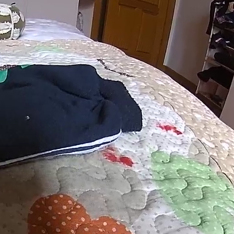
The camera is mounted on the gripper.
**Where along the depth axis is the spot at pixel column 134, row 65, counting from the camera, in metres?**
about 0.436 m

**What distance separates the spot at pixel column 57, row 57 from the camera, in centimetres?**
about 43.0 cm

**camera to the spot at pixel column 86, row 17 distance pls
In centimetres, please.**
about 262.7 cm

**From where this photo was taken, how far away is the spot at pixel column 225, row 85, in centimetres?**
about 195.7 cm

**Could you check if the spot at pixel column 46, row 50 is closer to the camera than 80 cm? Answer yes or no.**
yes

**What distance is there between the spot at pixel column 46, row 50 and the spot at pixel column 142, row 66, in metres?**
about 0.181 m

